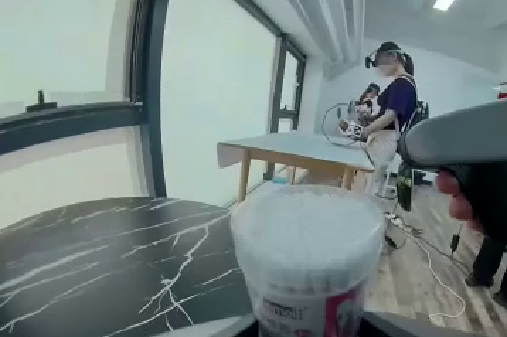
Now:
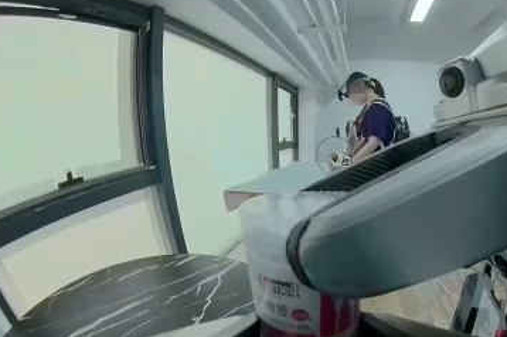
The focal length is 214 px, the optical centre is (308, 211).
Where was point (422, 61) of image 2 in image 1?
[439, 52]
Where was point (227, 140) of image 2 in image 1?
[226, 94]
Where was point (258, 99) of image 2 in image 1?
[265, 58]
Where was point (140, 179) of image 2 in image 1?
[123, 115]
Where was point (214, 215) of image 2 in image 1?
[204, 169]
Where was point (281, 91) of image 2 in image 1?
[289, 55]
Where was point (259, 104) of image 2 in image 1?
[266, 62]
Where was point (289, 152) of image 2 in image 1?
[288, 121]
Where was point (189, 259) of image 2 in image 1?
[167, 204]
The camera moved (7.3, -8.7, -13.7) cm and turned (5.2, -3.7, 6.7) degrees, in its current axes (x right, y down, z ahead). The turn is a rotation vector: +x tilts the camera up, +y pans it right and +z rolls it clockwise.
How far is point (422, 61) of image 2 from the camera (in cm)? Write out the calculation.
Same point in image 1: (439, 52)
Lens distortion: too large to triangulate
Estimated depth ~ 335.6 cm
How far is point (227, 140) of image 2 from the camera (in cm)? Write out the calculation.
Same point in image 1: (226, 94)
Lens distortion: too large to triangulate
Estimated depth ~ 171.3 cm
